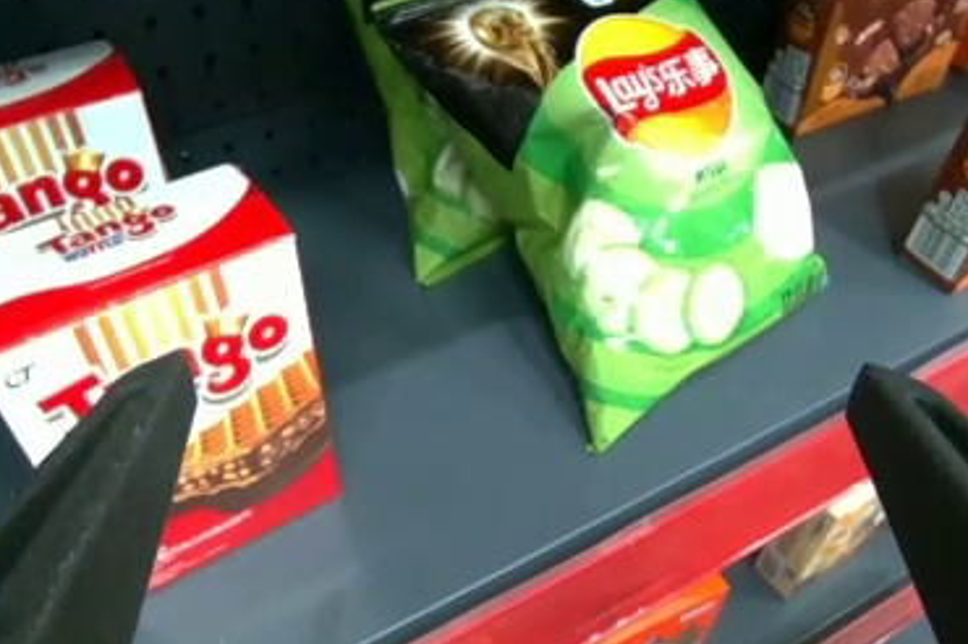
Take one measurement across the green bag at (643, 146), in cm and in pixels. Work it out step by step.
Physical size ≈ 12.3 cm
Edges: (509, 217), (757, 88)
Size in the image = √((757 − 509)² + (217 − 88)²) = 280 px
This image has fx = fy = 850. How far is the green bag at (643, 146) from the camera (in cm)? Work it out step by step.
Depth = focal length × physical size / size in the image = 850 × 12.3 / 280 = 37.3 cm
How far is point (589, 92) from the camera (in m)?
0.345
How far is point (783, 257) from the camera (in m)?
0.381
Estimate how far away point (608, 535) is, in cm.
36.6
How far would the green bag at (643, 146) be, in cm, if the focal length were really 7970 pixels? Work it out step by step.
Depth = focal length × physical size / size in the image = 7970 × 12.3 / 280 = 350.1 cm
